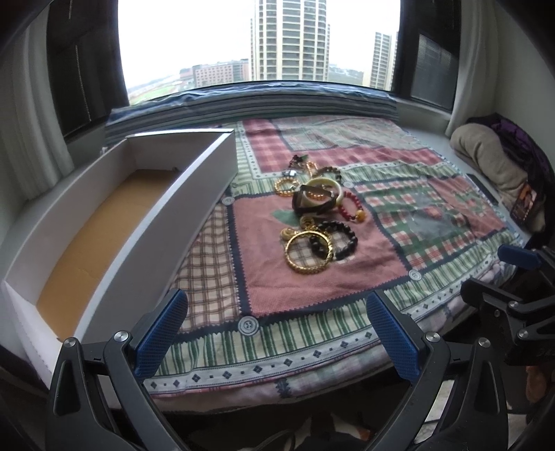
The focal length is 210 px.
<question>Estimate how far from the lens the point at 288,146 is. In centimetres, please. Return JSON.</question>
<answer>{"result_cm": 55.0}</answer>
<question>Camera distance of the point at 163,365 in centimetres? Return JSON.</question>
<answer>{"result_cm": 18.4}</answer>
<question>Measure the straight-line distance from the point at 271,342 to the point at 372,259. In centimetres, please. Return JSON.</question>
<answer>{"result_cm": 18.2}</answer>
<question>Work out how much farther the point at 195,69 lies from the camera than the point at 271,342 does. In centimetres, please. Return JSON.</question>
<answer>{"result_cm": 42.5}</answer>
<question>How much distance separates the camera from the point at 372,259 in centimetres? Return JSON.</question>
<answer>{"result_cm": 28.9}</answer>
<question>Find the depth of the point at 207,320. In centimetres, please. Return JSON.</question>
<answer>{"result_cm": 22.4}</answer>
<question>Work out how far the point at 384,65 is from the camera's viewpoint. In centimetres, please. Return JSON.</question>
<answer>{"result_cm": 73.4}</answer>
